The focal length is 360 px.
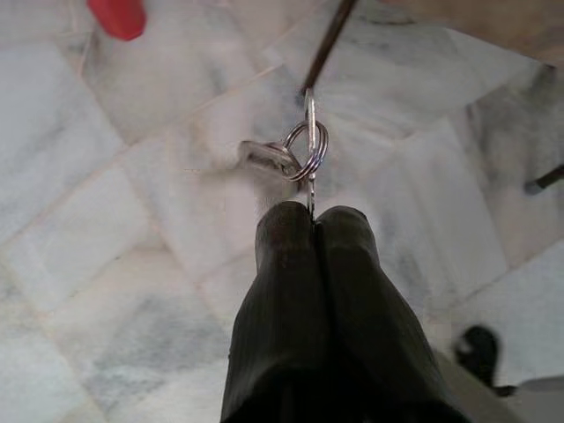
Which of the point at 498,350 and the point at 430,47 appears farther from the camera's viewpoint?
the point at 430,47

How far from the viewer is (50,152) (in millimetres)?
627

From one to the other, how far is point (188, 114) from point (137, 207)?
195 mm

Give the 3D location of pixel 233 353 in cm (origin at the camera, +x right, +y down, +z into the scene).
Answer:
(-1.0, 2.6, 6.5)

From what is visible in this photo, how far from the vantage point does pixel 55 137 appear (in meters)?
0.63

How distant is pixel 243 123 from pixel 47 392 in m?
0.58

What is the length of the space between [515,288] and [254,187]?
537 millimetres

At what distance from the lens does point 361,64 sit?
2.398 feet

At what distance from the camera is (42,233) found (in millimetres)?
618

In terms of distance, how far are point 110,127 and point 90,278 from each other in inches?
10.80

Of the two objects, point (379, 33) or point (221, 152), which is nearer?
point (221, 152)

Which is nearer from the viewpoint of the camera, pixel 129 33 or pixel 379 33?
pixel 129 33

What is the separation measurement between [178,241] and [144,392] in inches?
10.57

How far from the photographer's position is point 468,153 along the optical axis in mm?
742

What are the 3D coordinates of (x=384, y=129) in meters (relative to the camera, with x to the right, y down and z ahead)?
(0.191, -0.167, 0.713)

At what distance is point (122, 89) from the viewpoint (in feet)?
2.11

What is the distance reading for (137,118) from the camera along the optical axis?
0.64m

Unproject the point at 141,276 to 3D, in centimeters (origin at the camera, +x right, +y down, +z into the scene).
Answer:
(-26.5, 11.2, 62.9)

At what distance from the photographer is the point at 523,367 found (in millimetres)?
669

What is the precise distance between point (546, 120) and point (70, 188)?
3.331 feet

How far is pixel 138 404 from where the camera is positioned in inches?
24.13
